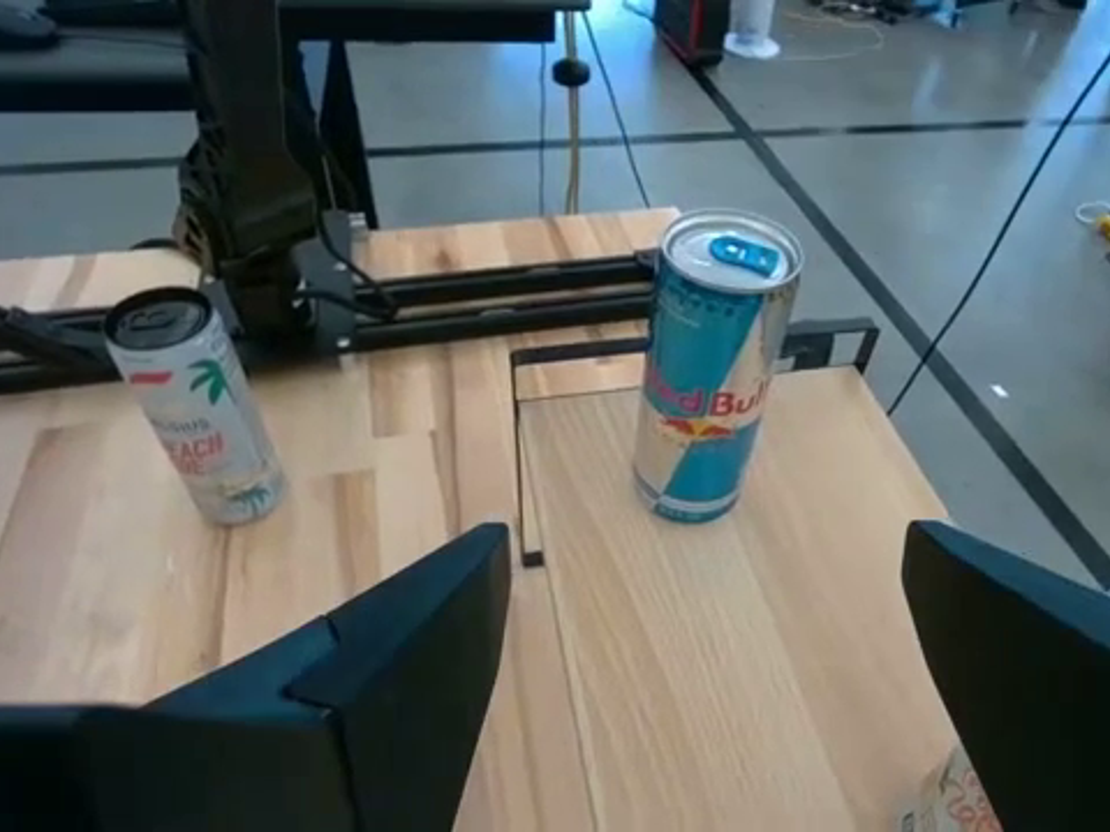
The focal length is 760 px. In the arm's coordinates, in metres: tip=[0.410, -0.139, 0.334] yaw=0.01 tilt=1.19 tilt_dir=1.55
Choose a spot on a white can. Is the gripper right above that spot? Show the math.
White can: pixel (172, 347)
Going straight down, the gripper lands: below the picture
Gap right in the picture ≈ -0.249 m
Gap up in the picture ≈ 0.247 m
Picture right, in the arm's axes = (cos(yaw), sin(yaw)) = (cos(0.01), sin(0.01)) = (1.000, 0.010)
Picture up, in the arm's axes = (-sin(yaw), cos(yaw)) = (-0.010, 1.000)
Move = gap right · picture right + gap up · picture up = -0.249 · (1.000, 0.010) + 0.247 · (-0.010, 1.000) = (-0.251, 0.245) m
Target = tip + move = (0.410, -0.139) + (-0.251, 0.245) = (0.159, 0.106) m
Distance to move = √((-0.251)² + 0.245²) = 0.351 m
Lined up (within 0.02 m)? 0.351 ≥ 0.02, so no
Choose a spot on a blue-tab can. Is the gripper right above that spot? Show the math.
Blue-tab can: pixel (731, 255)
Going straight down, the gripper lands: below the picture
Gap right in the picture ≈ 0.024 m
Gap up in the picture ≈ 0.174 m
Picture right, in the arm's axes = (cos(yaw), sin(yaw)) = (cos(0.01), sin(0.01)) = (1.000, 0.010)
Picture up, in the arm's axes = (-sin(yaw), cos(yaw)) = (-0.010, 1.000)
Move = gap right · picture right + gap up · picture up = 0.024 · (1.000, 0.010) + 0.174 · (-0.010, 1.000) = (0.022, 0.174) m
Target = tip + move = (0.410, -0.139) + (0.022, 0.174) = (0.432, 0.035) m
Distance to move = √(0.022² + 0.174²) = 0.175 m
Lined up (within 0.02 m)? 0.175 ≥ 0.02, so no
